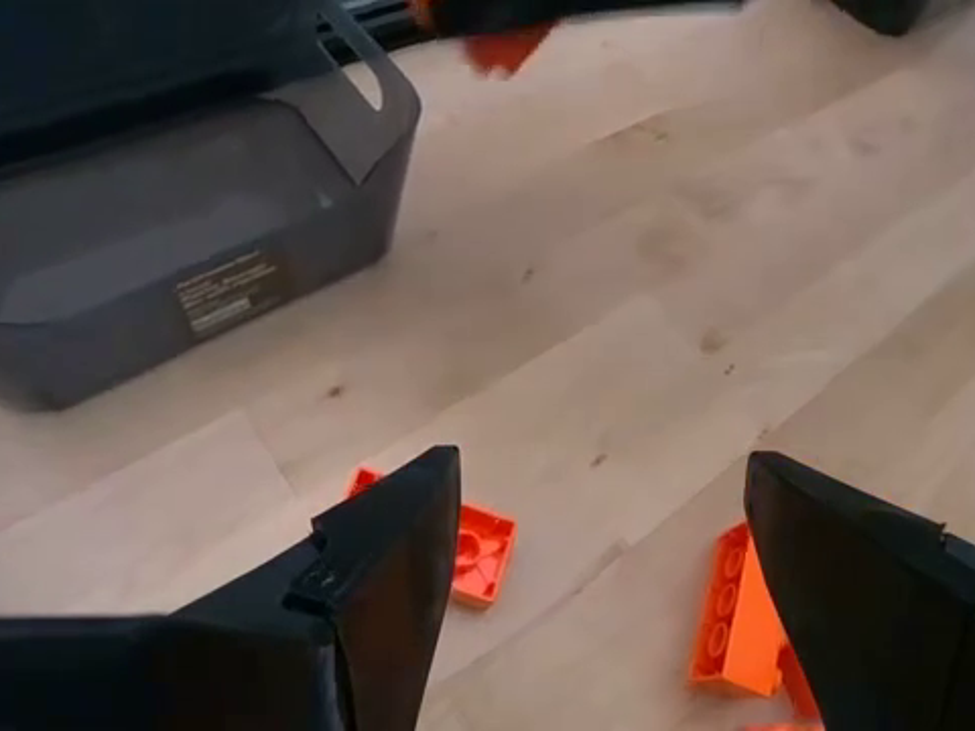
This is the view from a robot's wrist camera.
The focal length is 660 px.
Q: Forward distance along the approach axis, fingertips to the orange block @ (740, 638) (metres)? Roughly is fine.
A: 0.10
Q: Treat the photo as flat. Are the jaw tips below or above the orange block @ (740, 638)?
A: above
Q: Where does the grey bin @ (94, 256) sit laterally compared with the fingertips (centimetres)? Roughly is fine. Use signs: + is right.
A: -21
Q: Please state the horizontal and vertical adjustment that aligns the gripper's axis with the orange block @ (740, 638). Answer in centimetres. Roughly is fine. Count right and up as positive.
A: (+6, -12)
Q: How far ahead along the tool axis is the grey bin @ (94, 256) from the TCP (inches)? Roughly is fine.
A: 8
